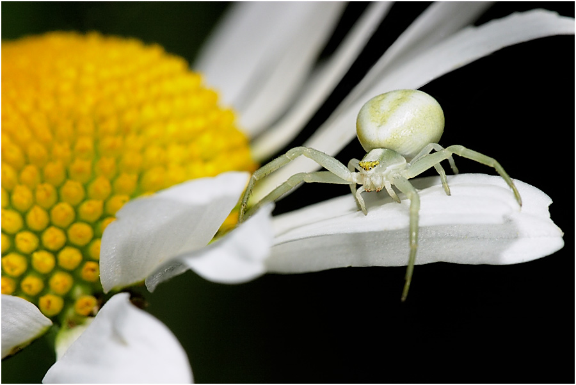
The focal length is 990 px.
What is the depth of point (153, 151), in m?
0.08
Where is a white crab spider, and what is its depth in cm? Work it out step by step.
Position in the image: (384, 159)
Edges: (244, 191), (492, 159)
Size in the image = sqrt((492 - 244)^2 + (191 - 159)^2) = 250 px
Physical size ≈ 1.8 cm
Depth = focal length * physical size / size in the image = 990 * 1.8 / 250 = 7.1 cm
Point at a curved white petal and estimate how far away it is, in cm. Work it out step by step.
Position in the image: (440, 228)
Edges: (276, 241), (548, 218)
Size in the image = sqrt((548 - 276)^2 + (241 - 218)^2) = 273 px
Physical size ≈ 1.9 cm
Depth = focal length * physical size / size in the image = 990 * 1.9 / 273 = 6.9 cm
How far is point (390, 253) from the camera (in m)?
0.07
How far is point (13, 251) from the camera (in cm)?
7.6
